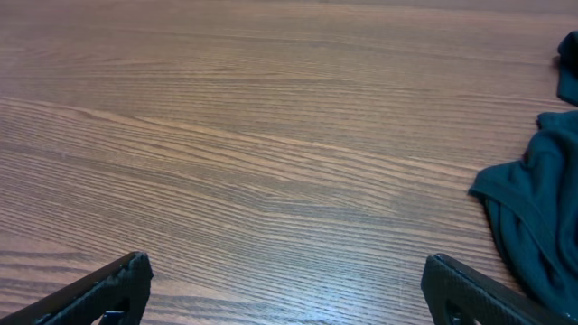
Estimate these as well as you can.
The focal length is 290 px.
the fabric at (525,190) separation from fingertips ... 25.4 cm.
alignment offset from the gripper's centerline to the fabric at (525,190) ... Right: 20.3 cm; down: 5.4 cm.
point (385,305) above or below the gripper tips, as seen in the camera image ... Below.
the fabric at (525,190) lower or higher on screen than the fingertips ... Higher.
